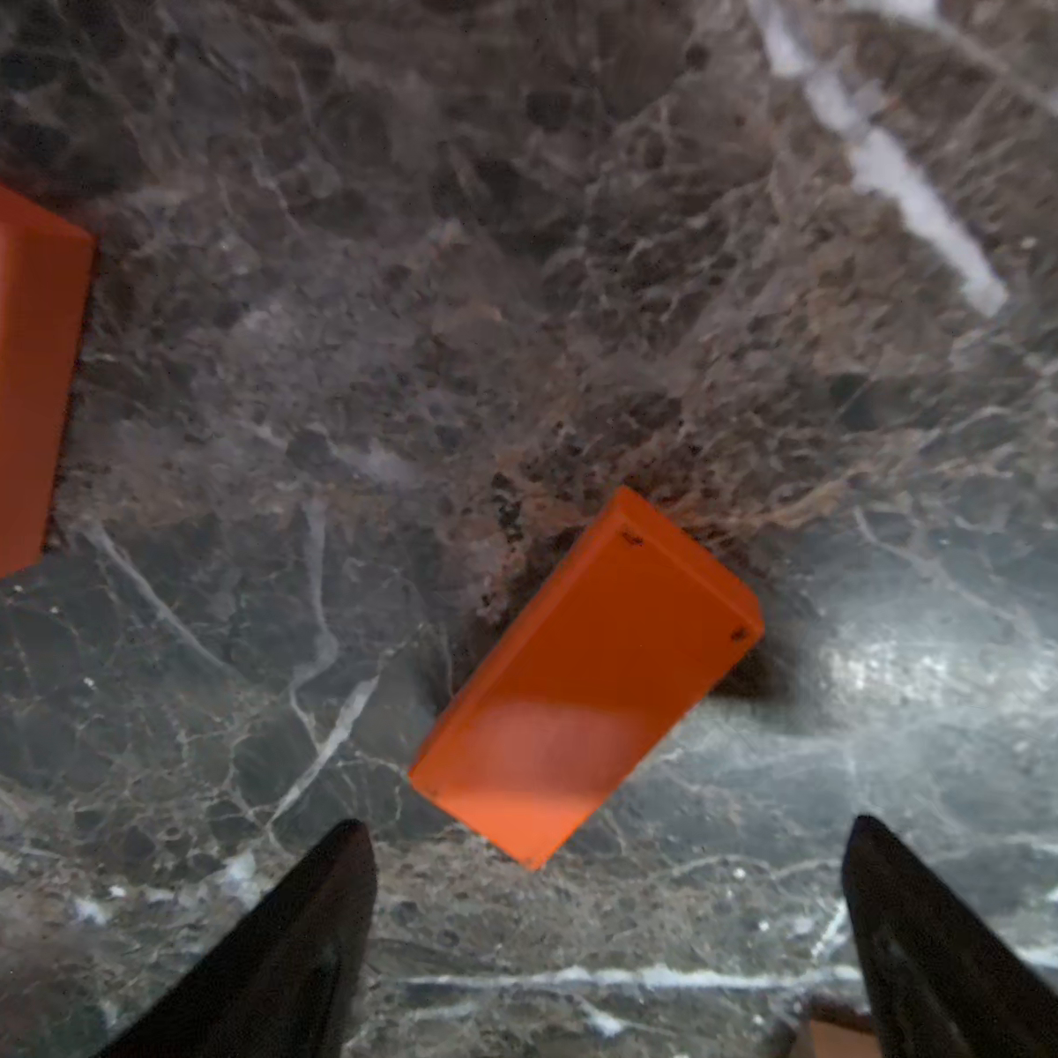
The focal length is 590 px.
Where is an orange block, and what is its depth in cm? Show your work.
Location: (637, 626)
Opposite edges: (510, 628), (654, 745)
Span in pixels = sqrt((654 - 510)**2 + (745 - 628)**2) = 186 px
Actual span ~ 3.0 cm
Distance = focal length * actual span / span in pixels = 590 * 3.0 / 186 = 9.5 cm
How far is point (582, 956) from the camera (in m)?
0.133
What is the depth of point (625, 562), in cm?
8.9
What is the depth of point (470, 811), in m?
0.105
